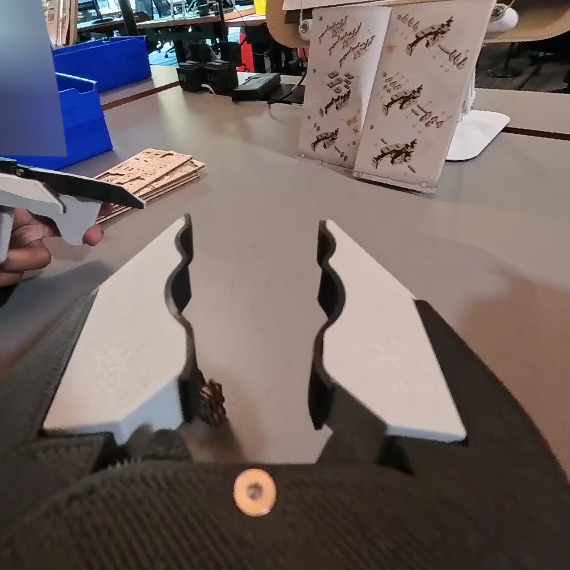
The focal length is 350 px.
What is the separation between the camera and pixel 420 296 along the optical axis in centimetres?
25.8

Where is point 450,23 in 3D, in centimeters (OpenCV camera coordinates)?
(14.5, -23.3, 30.0)

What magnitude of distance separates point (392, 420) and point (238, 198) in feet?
1.143

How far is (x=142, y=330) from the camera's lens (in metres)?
0.080

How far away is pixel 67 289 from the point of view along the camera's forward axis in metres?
0.293

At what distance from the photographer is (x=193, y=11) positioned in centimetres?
264.4

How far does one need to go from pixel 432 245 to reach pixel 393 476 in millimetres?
271

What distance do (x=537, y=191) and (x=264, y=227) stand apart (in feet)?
0.849

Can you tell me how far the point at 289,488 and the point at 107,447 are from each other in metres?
0.032

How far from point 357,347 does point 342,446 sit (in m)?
0.023

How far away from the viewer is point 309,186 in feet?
1.282

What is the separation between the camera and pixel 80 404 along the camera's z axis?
0.213ft

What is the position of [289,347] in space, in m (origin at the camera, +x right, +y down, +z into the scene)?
(0.001, 0.039, 0.235)

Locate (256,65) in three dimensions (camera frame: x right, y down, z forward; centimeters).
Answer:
(-23.0, -170.8, 253.9)

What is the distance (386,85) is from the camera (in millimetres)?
345

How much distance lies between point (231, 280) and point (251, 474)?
0.238 metres

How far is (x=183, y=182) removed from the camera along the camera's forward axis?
0.419 metres

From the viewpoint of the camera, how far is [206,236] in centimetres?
33.5
